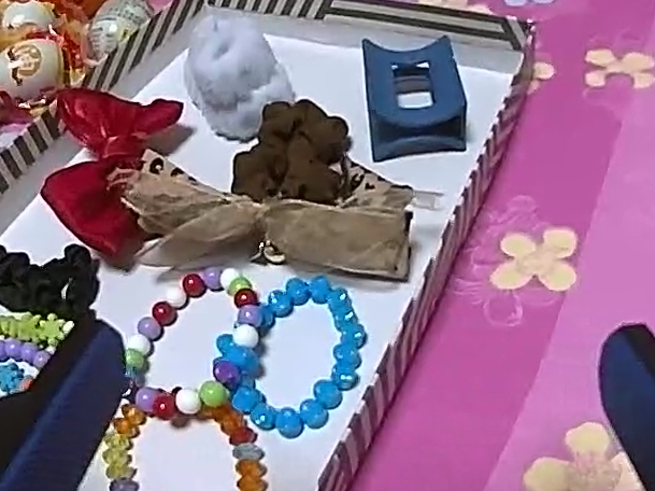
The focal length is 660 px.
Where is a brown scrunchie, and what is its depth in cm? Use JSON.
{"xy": [296, 156], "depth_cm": 30.1}
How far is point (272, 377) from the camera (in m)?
0.238
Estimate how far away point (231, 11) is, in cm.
42.5
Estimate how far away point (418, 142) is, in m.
0.316
